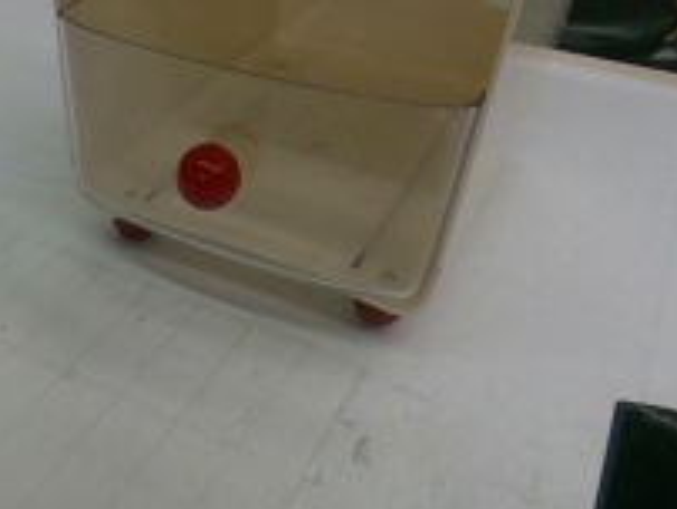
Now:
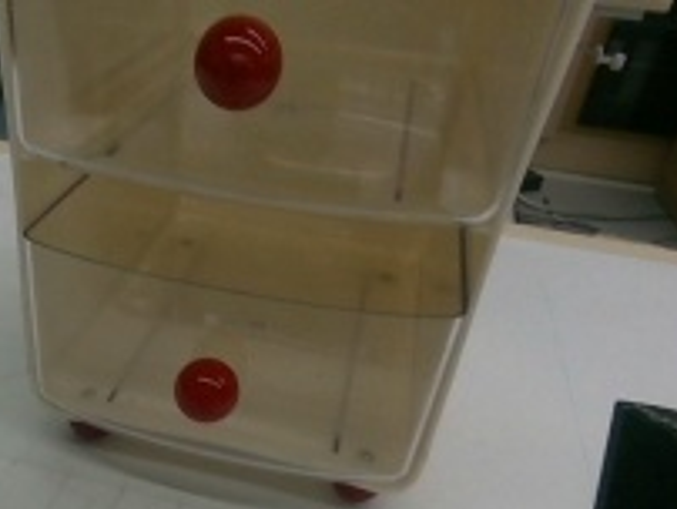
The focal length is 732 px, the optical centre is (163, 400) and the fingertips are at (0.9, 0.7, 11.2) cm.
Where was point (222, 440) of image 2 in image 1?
[235, 241]
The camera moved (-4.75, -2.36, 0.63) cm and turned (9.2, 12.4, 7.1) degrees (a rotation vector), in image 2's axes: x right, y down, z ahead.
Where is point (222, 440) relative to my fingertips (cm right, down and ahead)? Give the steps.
Same point in image 1: (235, 241)
Lens distortion: small
With the camera's turn undone = (235, 241) rotated by (-9.2, -12.4, -7.1) degrees = (63, 363)
Parallax in x = 63 - 222 = -159 px
Pixels from centre = 63 - 163 = -100 px
Depth = (focal length · move right - pixels from centre · move ahead) / parallax = (732 · (-4.75) - (-100) · 0.63) / (-159) = (-3477 - (-63)) / (-159) = -3414 / (-159) = 21.5 cm
Right of the camera = (x - centre x) · depth / focal length = (222 - 163) · 21.5 / 732 = 1.7 cm
Down from the camera = (y - centre y) · depth / focal length = (440 - 400) · 21.5 / 732 = 1.2 cm
Offset = (right, down, depth) - fingertips = (1.7, 1.2, 21.5) - (0.9, 0.7, 11.2) = (0.8, 0.5, 10.3) cm
Between the fingers? no
